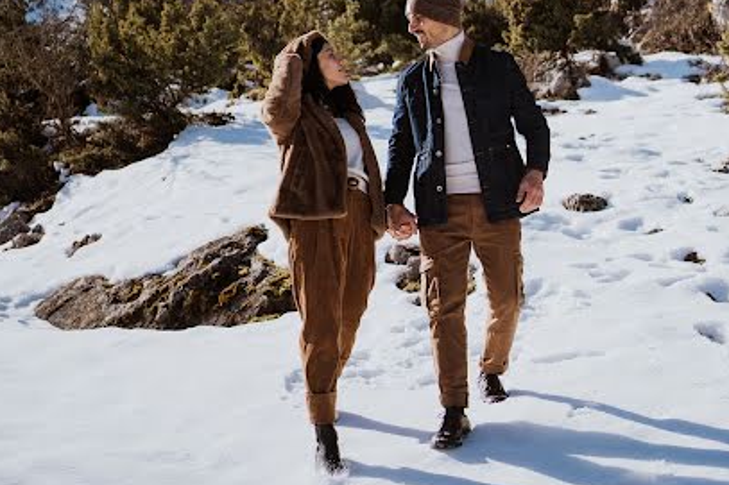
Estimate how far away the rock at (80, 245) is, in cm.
772.3
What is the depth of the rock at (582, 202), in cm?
615.2
